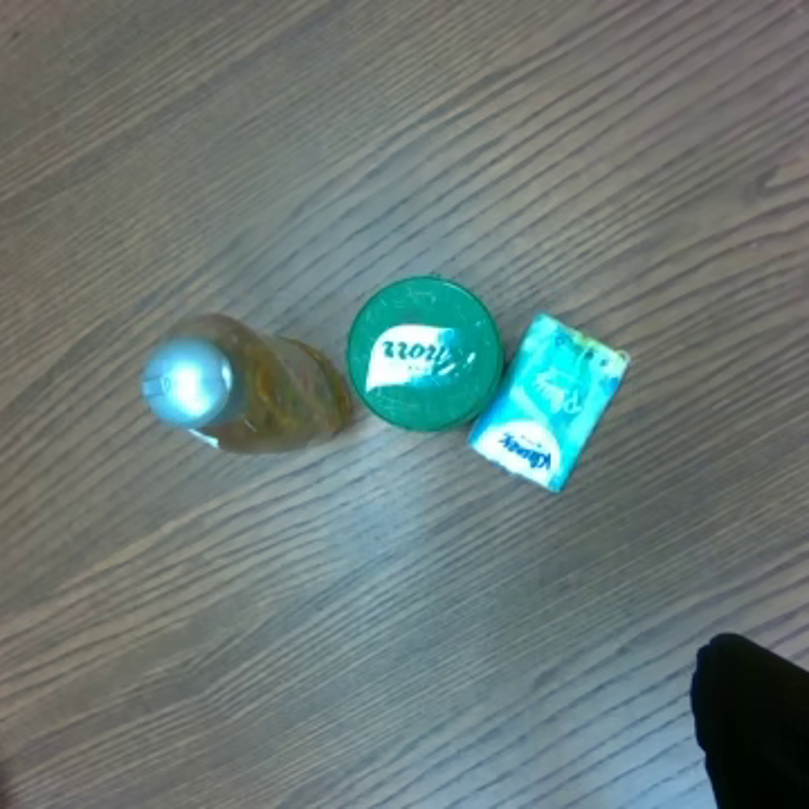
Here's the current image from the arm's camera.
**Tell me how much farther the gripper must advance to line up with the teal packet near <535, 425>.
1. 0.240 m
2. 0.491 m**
1

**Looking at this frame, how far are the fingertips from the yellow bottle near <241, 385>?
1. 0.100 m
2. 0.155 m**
2

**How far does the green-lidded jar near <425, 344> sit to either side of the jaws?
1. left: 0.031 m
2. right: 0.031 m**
2

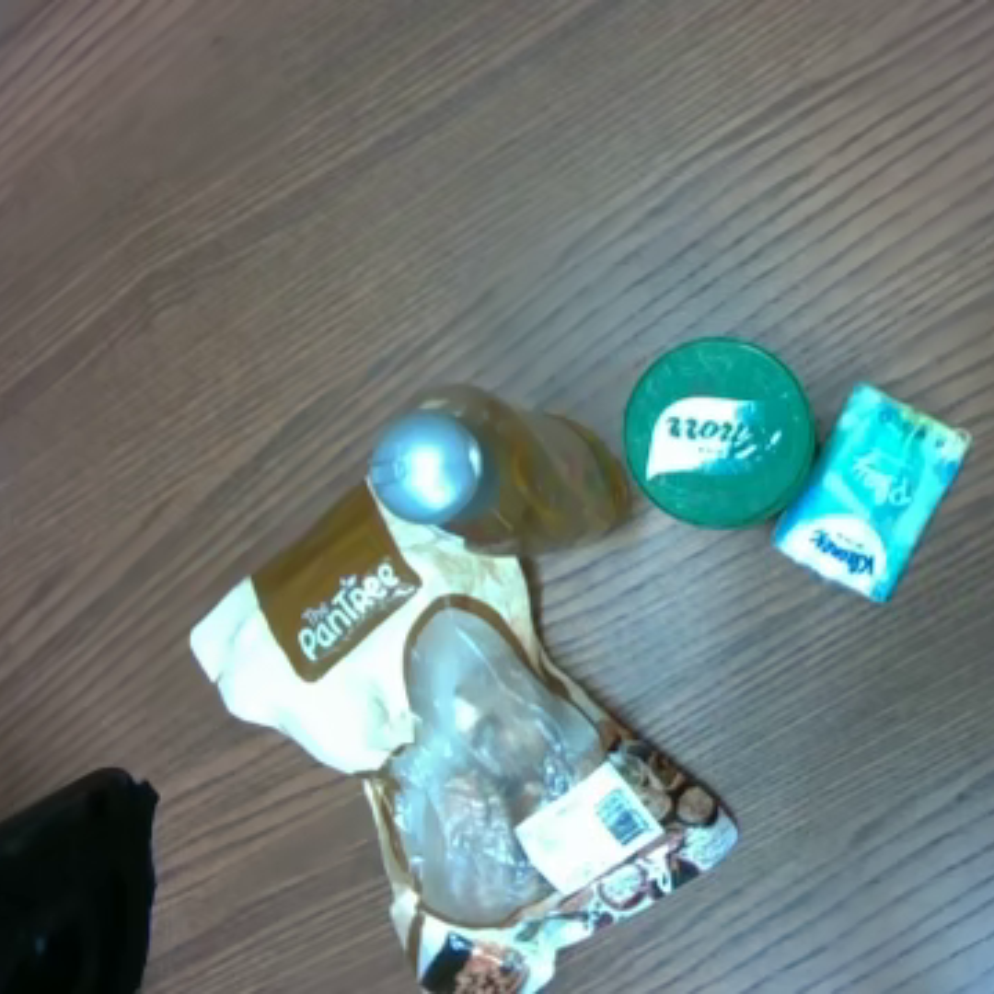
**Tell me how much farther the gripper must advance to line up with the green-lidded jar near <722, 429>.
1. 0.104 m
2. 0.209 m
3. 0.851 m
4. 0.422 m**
2

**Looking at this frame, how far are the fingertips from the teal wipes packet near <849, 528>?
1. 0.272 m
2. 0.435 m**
1

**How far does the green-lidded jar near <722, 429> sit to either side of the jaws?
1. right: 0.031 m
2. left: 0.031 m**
1

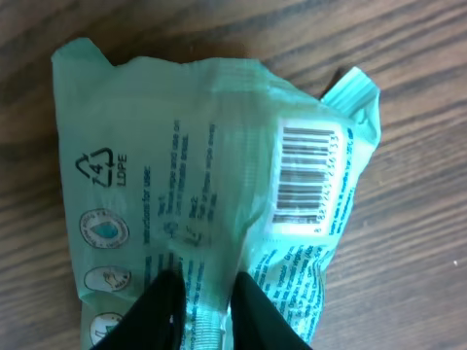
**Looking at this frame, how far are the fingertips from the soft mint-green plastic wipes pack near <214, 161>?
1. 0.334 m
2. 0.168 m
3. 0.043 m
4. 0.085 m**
3

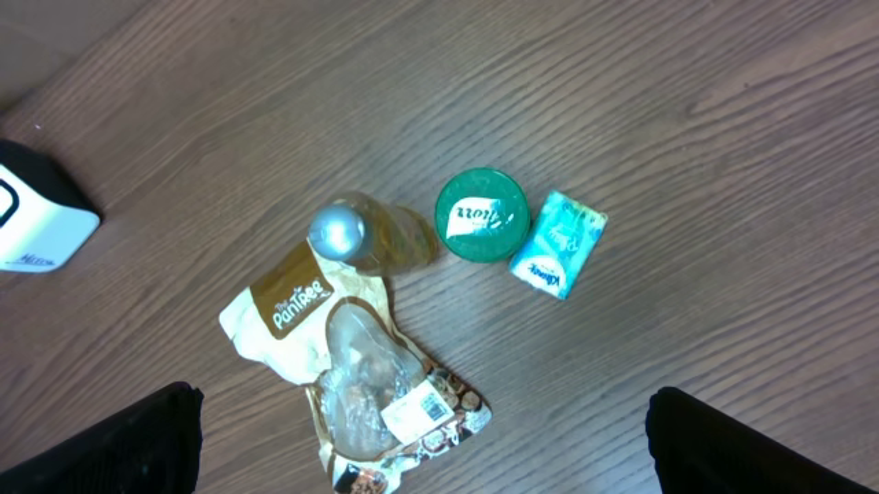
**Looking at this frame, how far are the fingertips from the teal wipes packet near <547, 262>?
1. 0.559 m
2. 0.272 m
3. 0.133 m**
2

